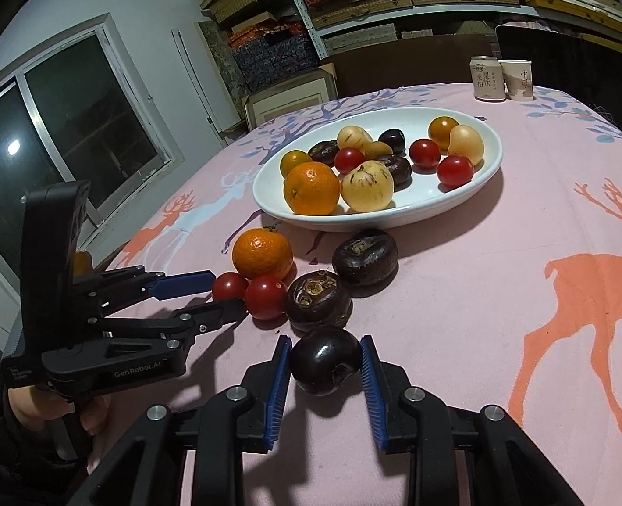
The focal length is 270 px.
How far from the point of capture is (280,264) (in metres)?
0.183

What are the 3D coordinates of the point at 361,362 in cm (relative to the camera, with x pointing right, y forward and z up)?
(2.2, 11.1, -4.8)

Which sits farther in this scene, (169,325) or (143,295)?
(143,295)

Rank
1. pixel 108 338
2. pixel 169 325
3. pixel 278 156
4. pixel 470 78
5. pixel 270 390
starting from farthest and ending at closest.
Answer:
1. pixel 470 78
2. pixel 278 156
3. pixel 169 325
4. pixel 108 338
5. pixel 270 390

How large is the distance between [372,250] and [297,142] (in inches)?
9.44

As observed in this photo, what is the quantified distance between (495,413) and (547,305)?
0.091 m

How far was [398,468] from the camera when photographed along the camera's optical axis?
8.3 cm

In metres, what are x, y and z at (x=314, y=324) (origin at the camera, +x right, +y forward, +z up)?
(0.002, 0.148, -0.040)

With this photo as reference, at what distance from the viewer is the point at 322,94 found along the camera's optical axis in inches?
50.78

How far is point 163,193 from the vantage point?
51.13 inches

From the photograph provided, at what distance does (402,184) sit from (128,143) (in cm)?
165.7

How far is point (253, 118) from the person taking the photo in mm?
1562

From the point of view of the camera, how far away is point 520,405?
78 mm

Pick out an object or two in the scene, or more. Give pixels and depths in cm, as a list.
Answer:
- dark round fruit (325,360): 10.4 cm

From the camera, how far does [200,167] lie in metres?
1.465

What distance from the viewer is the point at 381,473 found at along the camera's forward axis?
0.084 m

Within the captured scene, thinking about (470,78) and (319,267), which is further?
(470,78)

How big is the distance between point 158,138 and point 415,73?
1.402 m
